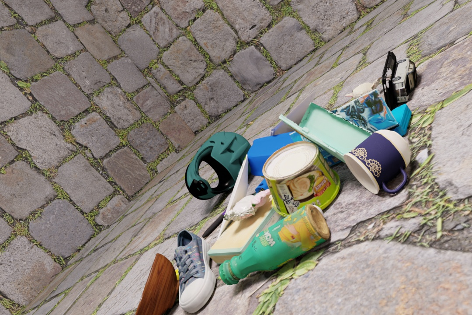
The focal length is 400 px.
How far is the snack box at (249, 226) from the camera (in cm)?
88.0
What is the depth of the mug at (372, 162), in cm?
67.5
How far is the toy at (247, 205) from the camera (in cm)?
85.1
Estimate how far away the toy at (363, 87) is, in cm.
112.0
